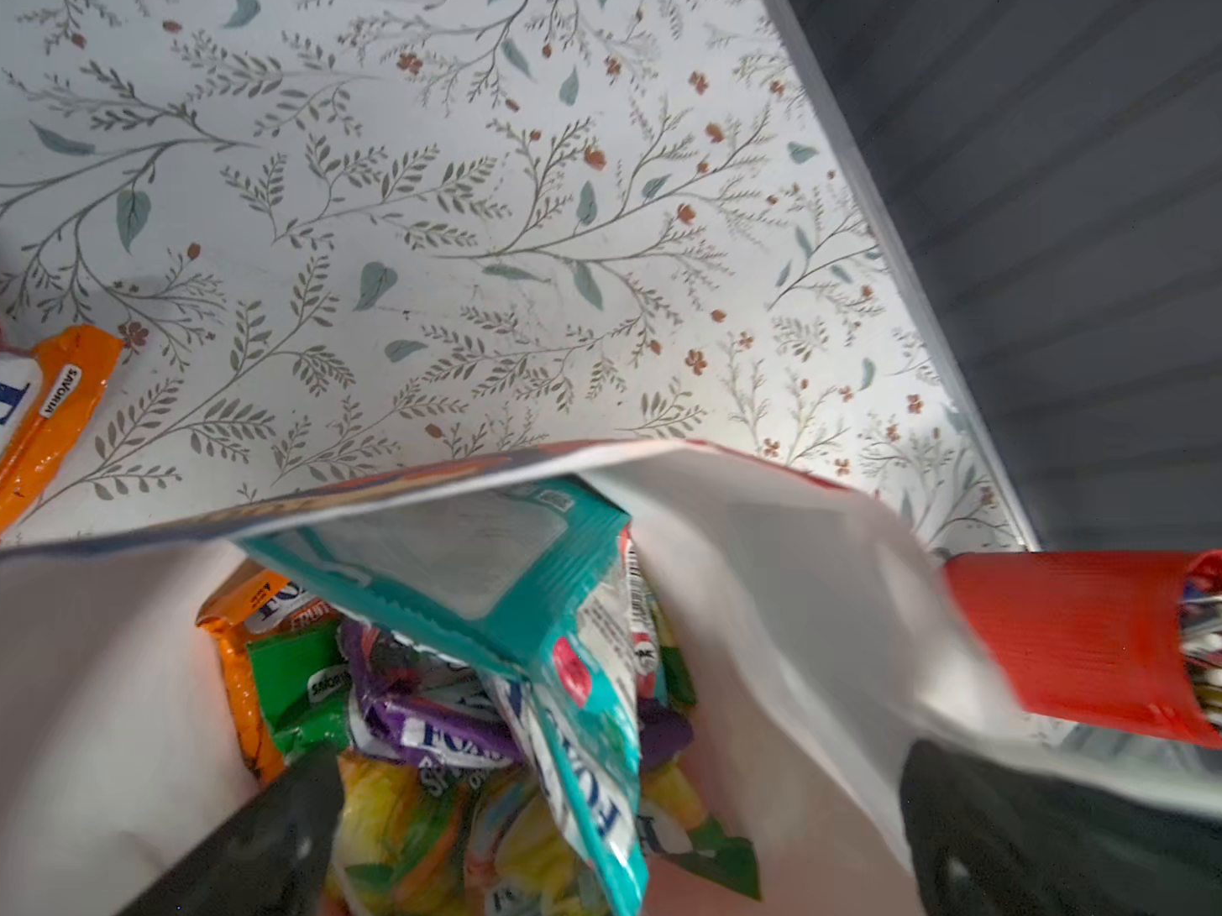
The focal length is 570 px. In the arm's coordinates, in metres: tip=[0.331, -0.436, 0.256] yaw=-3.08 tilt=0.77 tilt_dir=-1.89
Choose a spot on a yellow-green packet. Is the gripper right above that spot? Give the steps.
Yellow-green packet: pixel (424, 866)
Going straight down, the gripper lands at: (548, 724)
Gap right in the image ≈ -0.022 m
Gap up in the image ≈ -0.053 m
Image right, in the arm's axes = (cos(yaw), sin(yaw)) = (cos(-3.08), sin(-3.08)) = (-0.998, -0.062)
Image up, in the arm's axes = (-sin(yaw), cos(yaw)) = (0.062, -0.998)
Move = gap right × image right + gap up × image up = -0.022 × (-0.998, -0.062) + (-0.053) × (0.062, -0.998) = (0.019, 0.054) m
Goal = tip + move = (0.331, -0.436) + (0.019, 0.054) = (0.350, -0.382) m
Distance to move = √(0.019² + 0.054²) = 0.057 m
Lined up (within 0.02 m)? 0.057 ≥ 0.02, so no
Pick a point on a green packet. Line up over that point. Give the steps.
Green packet: pixel (288, 674)
Going straight down, the gripper lands at: (548, 724)
Gap right in the image ≈ -0.069 m
Gap up in the image ≈ 0.005 m
Image right, in the arm's axes = (cos(yaw), sin(yaw)) = (cos(-3.08), sin(-3.08)) = (-0.998, -0.062)
Image up, in the arm's axes = (-sin(yaw), cos(yaw)) = (0.062, -0.998)
Move = gap right × image right + gap up × image up = -0.069 × (-0.998, -0.062) + 0.005 × (0.062, -0.998) = (0.069, -0.001) m
Goal = tip + move = (0.331, -0.436) + (0.069, -0.001) = (0.400, -0.437) m
Distance to move = √(0.069² + (-0.001)²) = 0.069 m
Lined up before moving (within 0.02 m)? 0.069 ≥ 0.02, so no
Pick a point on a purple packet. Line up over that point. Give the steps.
Purple packet: pixel (424, 723)
Going straight down, the gripper lands at: (548, 724)
Gap right in the image ≈ -0.026 m
Gap up in the image ≈ -0.009 m
Image right, in the arm's axes = (cos(yaw), sin(yaw)) = (cos(-3.08), sin(-3.08)) = (-0.998, -0.062)
Image up, in the arm's axes = (-sin(yaw), cos(yaw)) = (0.062, -0.998)
Move = gap right × image right + gap up × image up = -0.026 × (-0.998, -0.062) + (-0.009) × (0.062, -0.998) = (0.025, 0.011) m
Goal = tip + move = (0.331, -0.436) + (0.025, 0.011) = (0.356, -0.425) m
Distance to move = √(0.025² + 0.011²) = 0.027 m
Lined up before moving (within 0.02 m)? 0.027 ≥ 0.02, so no
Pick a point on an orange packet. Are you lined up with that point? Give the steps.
Orange packet: pixel (231, 630)
Going straight down, the gripper lands at: (548, 724)
Gap right in the image ≈ -0.087 m
Gap up in the image ≈ 0.018 m
Image right, in the arm's axes = (cos(yaw), sin(yaw)) = (cos(-3.08), sin(-3.08)) = (-0.998, -0.062)
Image up, in the arm's axes = (-sin(yaw), cos(yaw)) = (0.062, -0.998)
Move = gap right × image right + gap up × image up = -0.087 × (-0.998, -0.062) + 0.018 × (0.062, -0.998) = (0.088, -0.013) m
Goal = tip + move = (0.331, -0.436) + (0.088, -0.013) = (0.419, -0.449) m
Distance to move = √(0.088² + (-0.013)²) = 0.089 m
Lined up (within 0.02 m)? 0.089 ≥ 0.02, so no
